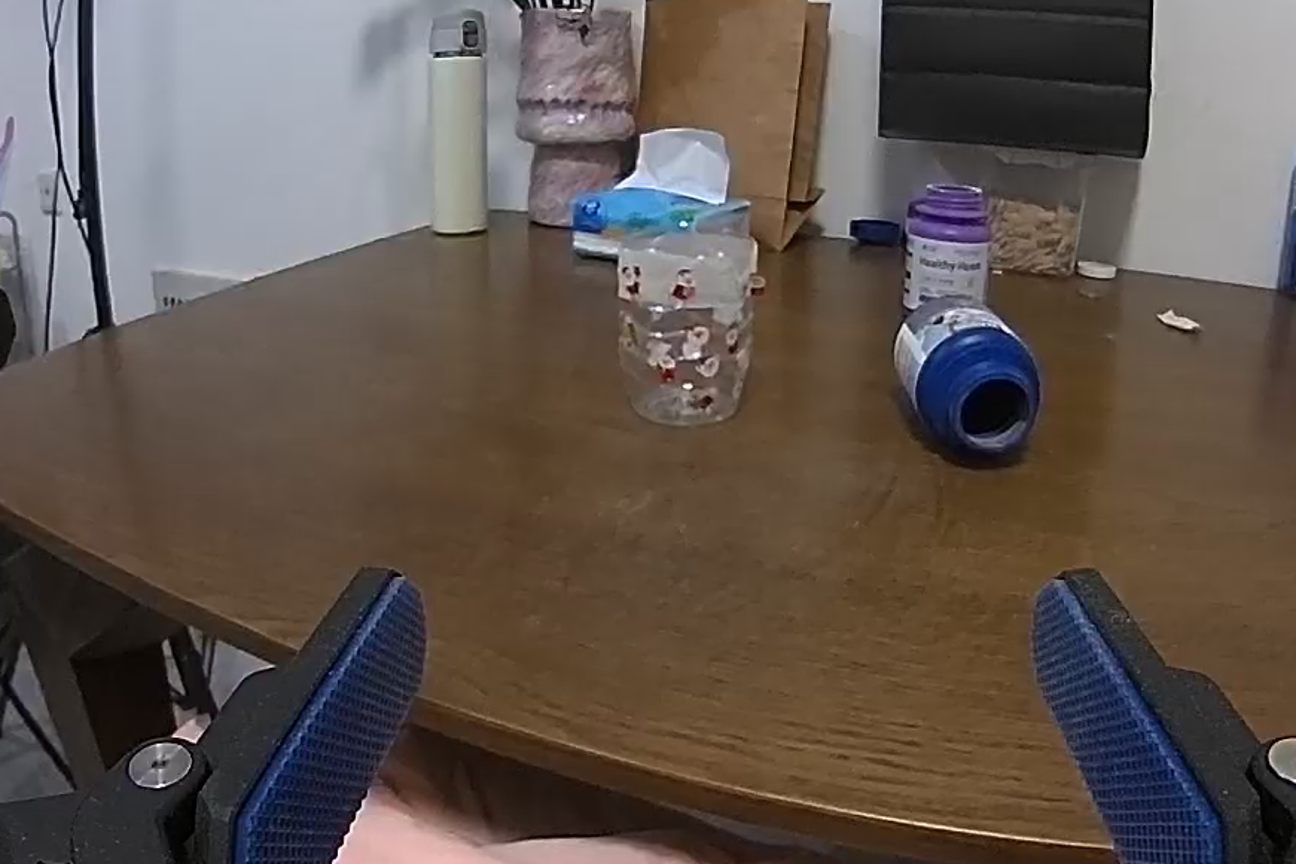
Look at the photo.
At a 3 cm opening, is the blue bottle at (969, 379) too wide for the gripper fingers? Yes
Please say whether the blue bottle appears left or right of the brown paper bag at (729, 57) in the photo. right
Does the brown paper bag at (729, 57) lie farther from the camera than the blue bottle, or closer to it? farther
is the blue bottle down or up from the brown paper bag at (729, 57) in the frame down
